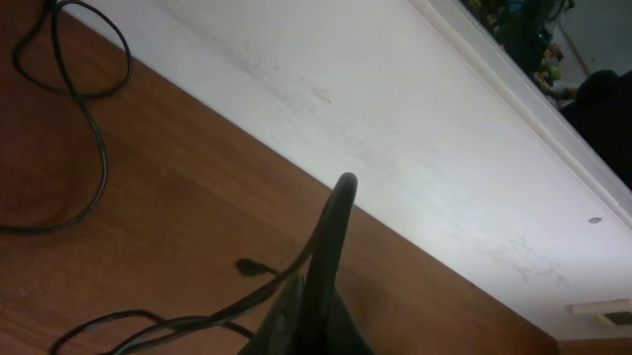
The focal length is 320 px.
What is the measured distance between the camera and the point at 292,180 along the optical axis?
25.36 inches

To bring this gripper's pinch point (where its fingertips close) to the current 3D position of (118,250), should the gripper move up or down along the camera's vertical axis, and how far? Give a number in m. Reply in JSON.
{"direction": "down", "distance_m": 0.061}

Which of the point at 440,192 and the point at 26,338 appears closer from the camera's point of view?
the point at 26,338

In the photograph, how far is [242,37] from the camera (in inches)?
18.96

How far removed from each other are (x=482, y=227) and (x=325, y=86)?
455 mm

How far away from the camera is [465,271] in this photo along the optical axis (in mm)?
829

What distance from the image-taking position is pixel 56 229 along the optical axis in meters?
0.385

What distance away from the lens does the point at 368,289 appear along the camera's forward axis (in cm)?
63.9

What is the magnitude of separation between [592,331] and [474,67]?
0.951 meters

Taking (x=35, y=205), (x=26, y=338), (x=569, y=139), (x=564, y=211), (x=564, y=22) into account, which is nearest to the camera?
(x=26, y=338)

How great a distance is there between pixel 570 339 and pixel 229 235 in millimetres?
1111

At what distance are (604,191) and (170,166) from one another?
2.377ft

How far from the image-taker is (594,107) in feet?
4.127

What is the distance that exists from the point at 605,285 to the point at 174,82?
102.4 centimetres

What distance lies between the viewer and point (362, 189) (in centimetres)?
67.9

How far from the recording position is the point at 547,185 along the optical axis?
1.820 ft

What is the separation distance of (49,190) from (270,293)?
0.328 m

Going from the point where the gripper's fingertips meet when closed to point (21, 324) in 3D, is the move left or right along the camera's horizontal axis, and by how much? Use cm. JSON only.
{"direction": "left", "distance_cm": 31.0}

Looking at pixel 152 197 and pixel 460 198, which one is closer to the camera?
pixel 152 197

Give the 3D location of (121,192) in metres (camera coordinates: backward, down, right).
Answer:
(-0.448, 0.020, -0.274)

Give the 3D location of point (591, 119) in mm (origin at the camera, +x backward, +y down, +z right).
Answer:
(-1246, -230, 1079)

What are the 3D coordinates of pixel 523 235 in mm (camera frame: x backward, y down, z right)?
(-668, 120, 435)

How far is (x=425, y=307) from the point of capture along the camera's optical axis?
2.342ft

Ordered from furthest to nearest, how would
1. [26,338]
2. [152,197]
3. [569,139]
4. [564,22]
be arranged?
[564,22], [569,139], [152,197], [26,338]

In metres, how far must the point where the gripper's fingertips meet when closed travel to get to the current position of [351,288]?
0.553

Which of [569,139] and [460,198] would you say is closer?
[569,139]

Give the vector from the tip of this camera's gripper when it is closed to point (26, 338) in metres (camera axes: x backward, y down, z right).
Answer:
(-0.239, 0.135, -0.303)
